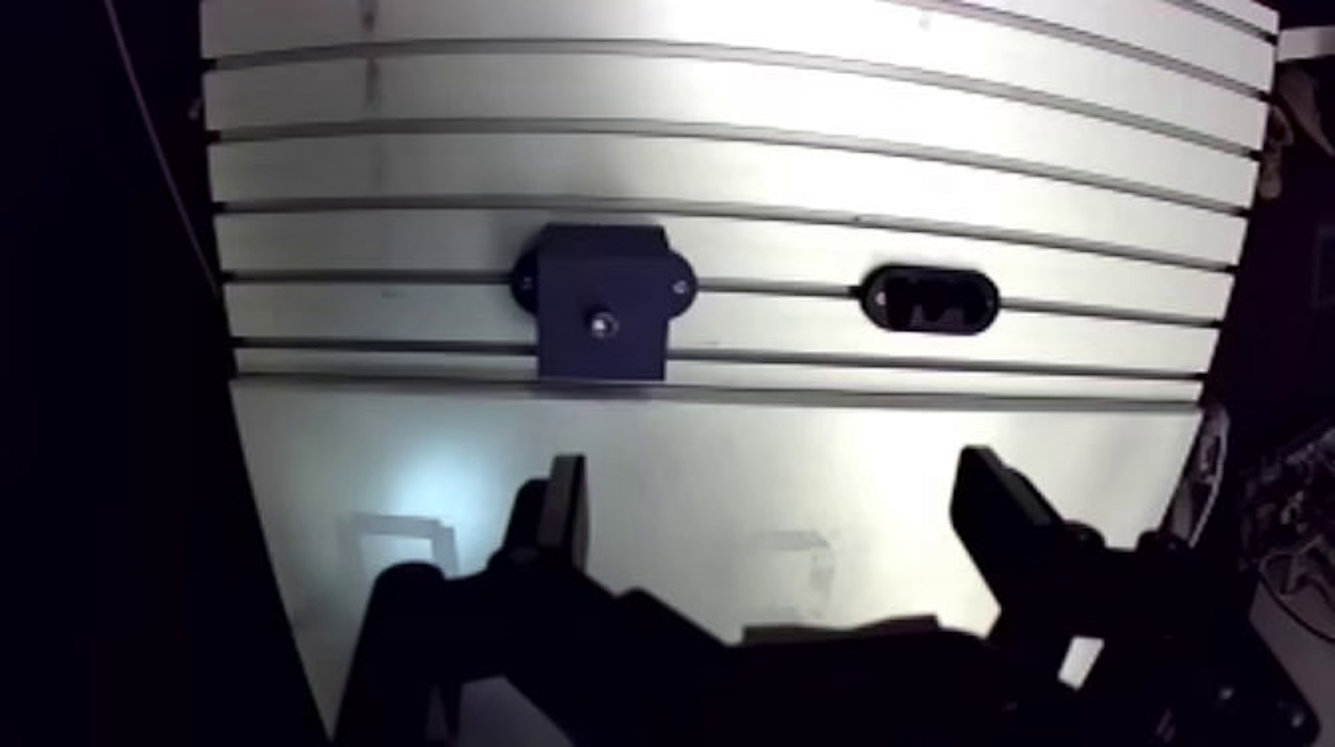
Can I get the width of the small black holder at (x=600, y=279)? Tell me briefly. About 109 mm.
